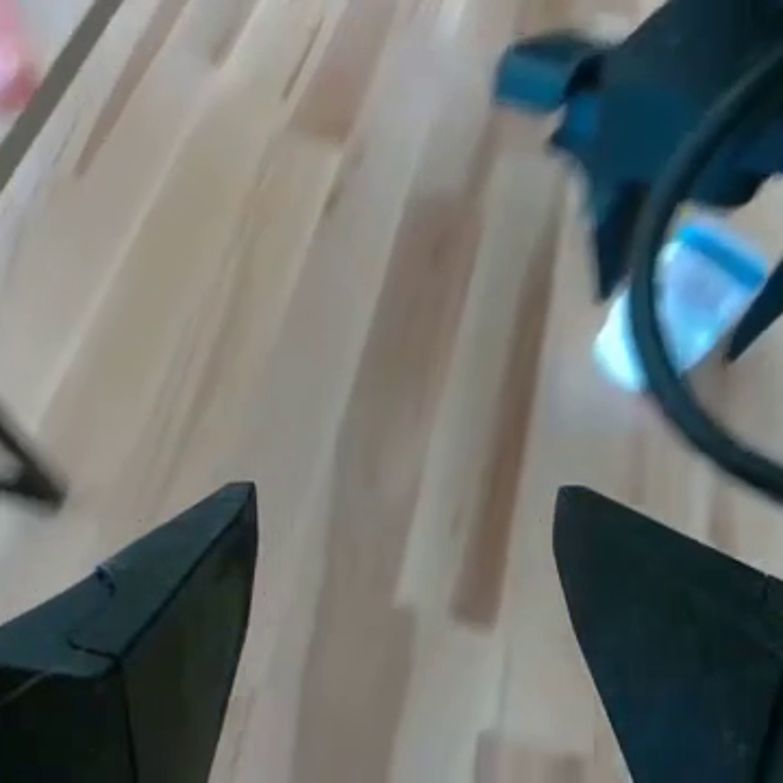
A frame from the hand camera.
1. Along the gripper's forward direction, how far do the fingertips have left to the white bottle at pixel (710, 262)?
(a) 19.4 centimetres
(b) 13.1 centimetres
(a)
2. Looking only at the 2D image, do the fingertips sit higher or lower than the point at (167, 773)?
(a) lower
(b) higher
(b)
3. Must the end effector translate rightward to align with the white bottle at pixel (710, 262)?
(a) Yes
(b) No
(a)
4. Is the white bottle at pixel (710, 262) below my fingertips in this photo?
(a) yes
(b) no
(b)
